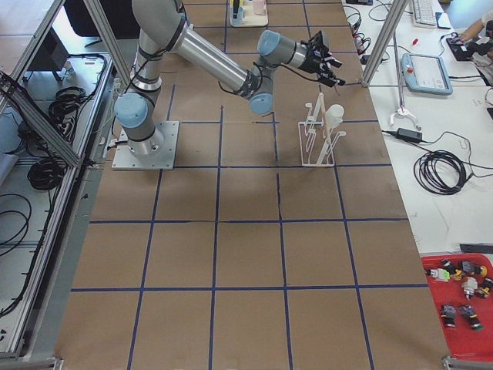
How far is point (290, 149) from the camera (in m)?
1.221
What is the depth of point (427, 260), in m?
1.032
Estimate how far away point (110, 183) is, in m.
1.148
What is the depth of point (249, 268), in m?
0.978
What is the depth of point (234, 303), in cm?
92.4
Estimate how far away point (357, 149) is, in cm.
121.7
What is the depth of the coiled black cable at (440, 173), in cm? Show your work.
Physical span ≈ 20.3 cm
Edge pixels: (425, 154), (456, 192)
Span in the image = √((456 − 425)² + (192 − 154)²) = 49 px
Focal length ≈ 280 px
Depth = focal length × physical span ÷ span in the image = 280 × 20.3 ÷ 49 = 116.0 cm
